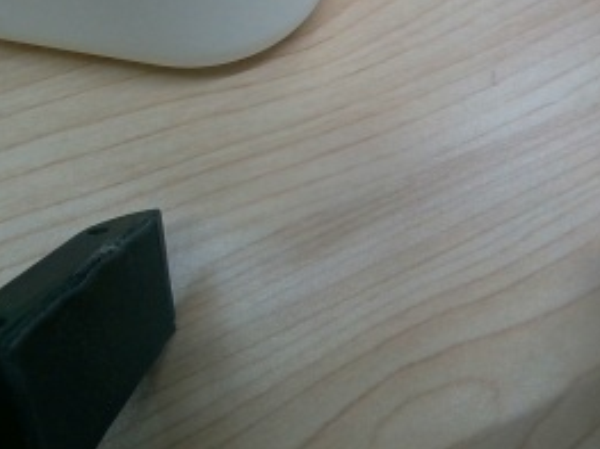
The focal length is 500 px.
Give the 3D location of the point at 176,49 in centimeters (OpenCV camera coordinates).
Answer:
(-2.8, -4.0, 11.7)

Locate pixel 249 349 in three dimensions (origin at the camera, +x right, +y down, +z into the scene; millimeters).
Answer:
(-9, 24, 98)

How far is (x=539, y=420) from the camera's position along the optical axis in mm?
87

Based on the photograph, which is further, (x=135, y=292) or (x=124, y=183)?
(x=124, y=183)

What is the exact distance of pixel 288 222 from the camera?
0.107m

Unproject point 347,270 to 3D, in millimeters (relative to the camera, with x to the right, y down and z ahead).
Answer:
(10, 9, 102)

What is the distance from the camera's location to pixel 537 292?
9.5cm

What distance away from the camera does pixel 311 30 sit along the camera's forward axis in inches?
4.97

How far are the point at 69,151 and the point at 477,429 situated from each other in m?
0.105

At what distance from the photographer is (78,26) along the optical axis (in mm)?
121

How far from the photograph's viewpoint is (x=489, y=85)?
115 mm

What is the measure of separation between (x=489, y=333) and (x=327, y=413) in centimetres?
3.5

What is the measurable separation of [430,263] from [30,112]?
0.325ft

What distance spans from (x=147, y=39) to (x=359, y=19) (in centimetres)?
5.2

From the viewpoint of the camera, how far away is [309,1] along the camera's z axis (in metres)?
0.117

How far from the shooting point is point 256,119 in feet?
0.385

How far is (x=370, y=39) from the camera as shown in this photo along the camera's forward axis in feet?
0.404

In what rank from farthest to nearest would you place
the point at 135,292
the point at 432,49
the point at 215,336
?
the point at 432,49 > the point at 215,336 > the point at 135,292

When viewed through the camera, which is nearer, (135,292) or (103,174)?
(135,292)

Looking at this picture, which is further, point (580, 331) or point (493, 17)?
point (493, 17)

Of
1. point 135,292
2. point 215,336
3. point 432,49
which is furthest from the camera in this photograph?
point 432,49

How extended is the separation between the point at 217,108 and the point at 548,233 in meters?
0.080

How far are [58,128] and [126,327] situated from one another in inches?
2.59
